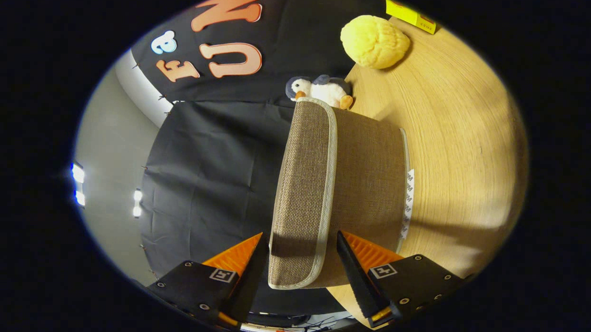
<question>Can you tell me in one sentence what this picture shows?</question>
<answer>A gripper with orange-lined fingers reaches toward a brown woven fabric container, with soft toys, a black cloth, colourful letters and a pale wooden surface around it.</answer>
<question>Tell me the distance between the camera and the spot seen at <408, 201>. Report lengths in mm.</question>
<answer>174 millimetres</answer>
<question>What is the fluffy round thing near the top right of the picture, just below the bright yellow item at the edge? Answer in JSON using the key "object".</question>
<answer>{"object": "yellow fluffy pom-pom or plush ball"}</answer>
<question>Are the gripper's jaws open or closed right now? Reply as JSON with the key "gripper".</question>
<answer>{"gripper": "open"}</answer>
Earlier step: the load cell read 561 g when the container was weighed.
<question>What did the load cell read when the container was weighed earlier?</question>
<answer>561 g</answer>
